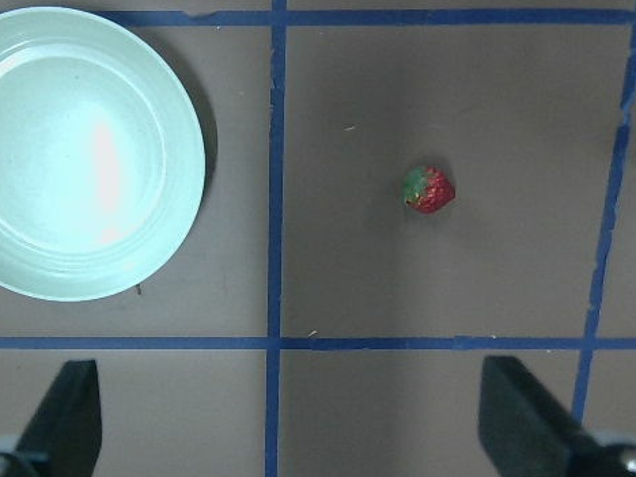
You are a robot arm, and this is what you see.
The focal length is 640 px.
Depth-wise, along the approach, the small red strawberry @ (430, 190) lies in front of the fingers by 27.1 centimeters.
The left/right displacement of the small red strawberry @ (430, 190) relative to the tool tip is 10.6 centimeters to the right.
